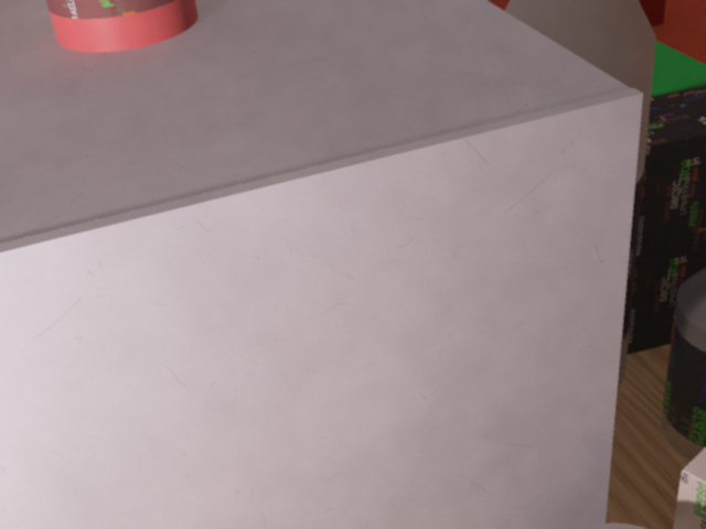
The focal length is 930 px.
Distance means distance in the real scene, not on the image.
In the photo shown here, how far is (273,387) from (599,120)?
0.487 feet

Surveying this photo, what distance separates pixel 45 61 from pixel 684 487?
366mm

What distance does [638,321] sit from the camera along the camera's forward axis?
24.47 inches

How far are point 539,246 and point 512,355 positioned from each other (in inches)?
1.94

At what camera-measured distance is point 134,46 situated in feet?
1.340

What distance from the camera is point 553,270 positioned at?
35.0 cm

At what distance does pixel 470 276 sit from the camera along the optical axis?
33.8 centimetres

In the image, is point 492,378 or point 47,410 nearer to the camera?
point 47,410

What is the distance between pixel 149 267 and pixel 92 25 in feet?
0.524

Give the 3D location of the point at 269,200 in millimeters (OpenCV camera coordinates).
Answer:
(-26, -20, 294)

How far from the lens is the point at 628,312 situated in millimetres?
579

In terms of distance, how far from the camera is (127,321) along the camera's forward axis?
0.981ft

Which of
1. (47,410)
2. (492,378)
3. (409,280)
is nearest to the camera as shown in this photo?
(47,410)

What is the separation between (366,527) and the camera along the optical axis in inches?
15.32

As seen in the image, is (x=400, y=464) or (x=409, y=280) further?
(x=400, y=464)

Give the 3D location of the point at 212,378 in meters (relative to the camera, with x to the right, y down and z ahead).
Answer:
(-0.049, 0.040, 0.322)

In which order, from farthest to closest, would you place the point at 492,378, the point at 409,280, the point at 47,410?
1. the point at 492,378
2. the point at 409,280
3. the point at 47,410

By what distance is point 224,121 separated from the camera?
336mm

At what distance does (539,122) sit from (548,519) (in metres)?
0.204

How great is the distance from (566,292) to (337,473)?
114 mm

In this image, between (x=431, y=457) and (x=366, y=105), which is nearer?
(x=366, y=105)

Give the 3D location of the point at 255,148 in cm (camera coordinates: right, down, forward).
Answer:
(-3.3, -4.0, 31.6)

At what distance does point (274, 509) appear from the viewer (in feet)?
1.198
